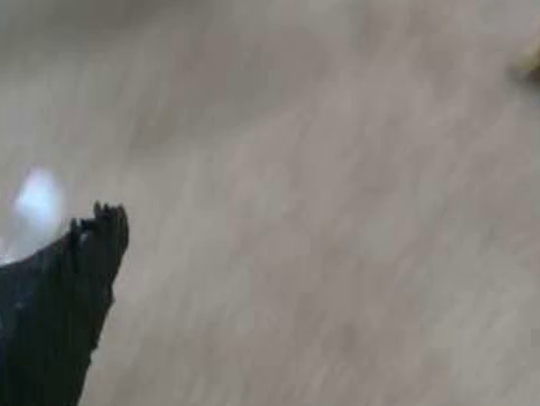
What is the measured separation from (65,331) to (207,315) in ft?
0.983

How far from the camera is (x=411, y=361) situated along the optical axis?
39.2 cm

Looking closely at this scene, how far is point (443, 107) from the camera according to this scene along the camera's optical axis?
0.567 m

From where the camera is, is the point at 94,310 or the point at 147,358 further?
the point at 147,358

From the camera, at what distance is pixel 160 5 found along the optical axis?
1.981ft

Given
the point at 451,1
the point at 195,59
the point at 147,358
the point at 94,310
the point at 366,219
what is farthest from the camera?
the point at 451,1

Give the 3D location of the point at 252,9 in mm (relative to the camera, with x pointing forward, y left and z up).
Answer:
(622, 18, 157)

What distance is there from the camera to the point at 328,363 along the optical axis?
383 millimetres

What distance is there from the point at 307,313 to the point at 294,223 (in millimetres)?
68

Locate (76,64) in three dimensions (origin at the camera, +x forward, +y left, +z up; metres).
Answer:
(0.532, 0.176, 0.095)

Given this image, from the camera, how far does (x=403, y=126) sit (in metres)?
0.542

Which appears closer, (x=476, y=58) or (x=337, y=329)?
(x=337, y=329)

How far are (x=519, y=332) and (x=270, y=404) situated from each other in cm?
20.1

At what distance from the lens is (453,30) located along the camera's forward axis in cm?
65.5

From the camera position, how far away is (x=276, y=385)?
0.370m

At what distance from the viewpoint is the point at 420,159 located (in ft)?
1.694

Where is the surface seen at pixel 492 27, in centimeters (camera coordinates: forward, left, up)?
(67.5, -27.3, 16.1)

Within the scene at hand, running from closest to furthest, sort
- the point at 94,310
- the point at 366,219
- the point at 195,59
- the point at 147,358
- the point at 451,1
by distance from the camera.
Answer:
the point at 94,310 < the point at 147,358 < the point at 366,219 < the point at 195,59 < the point at 451,1

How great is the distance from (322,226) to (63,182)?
0.204 metres

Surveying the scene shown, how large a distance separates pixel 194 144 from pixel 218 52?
0.110m

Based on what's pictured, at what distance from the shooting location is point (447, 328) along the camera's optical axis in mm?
412

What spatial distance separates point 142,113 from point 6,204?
5.01 inches

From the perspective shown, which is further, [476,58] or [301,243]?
[476,58]
